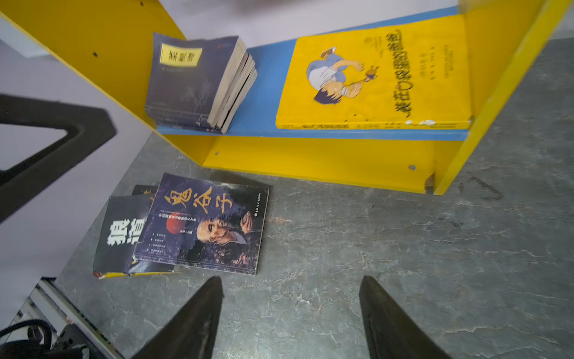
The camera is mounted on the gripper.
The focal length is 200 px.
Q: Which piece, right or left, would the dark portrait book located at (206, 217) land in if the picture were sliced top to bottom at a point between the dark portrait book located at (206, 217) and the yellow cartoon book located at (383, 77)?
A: Left
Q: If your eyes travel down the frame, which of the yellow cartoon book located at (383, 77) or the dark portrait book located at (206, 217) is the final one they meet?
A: The dark portrait book
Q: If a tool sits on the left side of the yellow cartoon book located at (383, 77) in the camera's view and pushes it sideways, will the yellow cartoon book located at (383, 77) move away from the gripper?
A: Yes
